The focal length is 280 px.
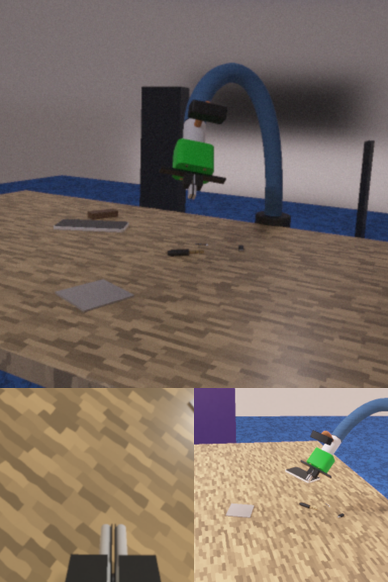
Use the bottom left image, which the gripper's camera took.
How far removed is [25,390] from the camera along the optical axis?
0.922 ft

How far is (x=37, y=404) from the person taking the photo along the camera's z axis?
279 mm

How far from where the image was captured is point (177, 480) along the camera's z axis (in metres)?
0.27

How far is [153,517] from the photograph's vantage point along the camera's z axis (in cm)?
26.0

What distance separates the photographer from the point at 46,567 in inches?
9.41

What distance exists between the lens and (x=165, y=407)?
0.967 feet
